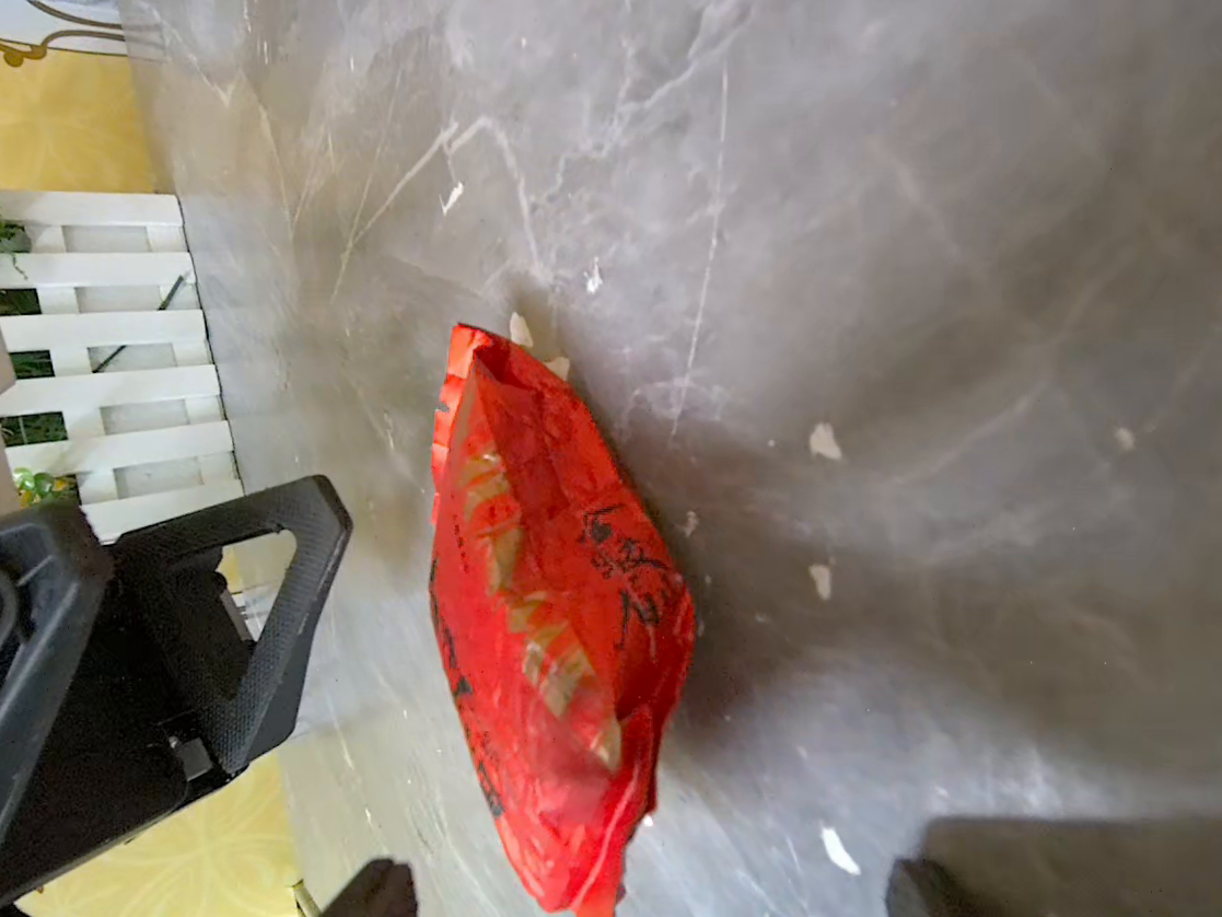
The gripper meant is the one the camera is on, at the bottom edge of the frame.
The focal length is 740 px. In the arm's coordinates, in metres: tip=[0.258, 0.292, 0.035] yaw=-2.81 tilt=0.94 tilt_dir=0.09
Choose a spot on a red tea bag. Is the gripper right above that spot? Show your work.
Red tea bag: pixel (561, 596)
Going straight down, the gripper lands at: (804, 799)
Gap right in the image ≈ -0.027 m
Gap up in the image ≈ 0.028 m
Image right, in the arm's axes = (cos(yaw), sin(yaw)) = (cos(-2.81), sin(-2.81)) = (-0.946, -0.326)
Image up, in the arm's axes = (-sin(yaw), cos(yaw)) = (0.326, -0.946)
Move = gap right × image right + gap up × image up = -0.027 × (-0.946, -0.326) + 0.028 × (0.326, -0.946) = (0.035, -0.018) m
New position = tip + move = (0.258, 0.292) + (0.035, -0.018) = (0.293, 0.274) m
Length of the move = √(0.035² + (-0.018)²) = 0.039 m
Lined up (within 0.02 m)? 0.039 ≥ 0.02, so no
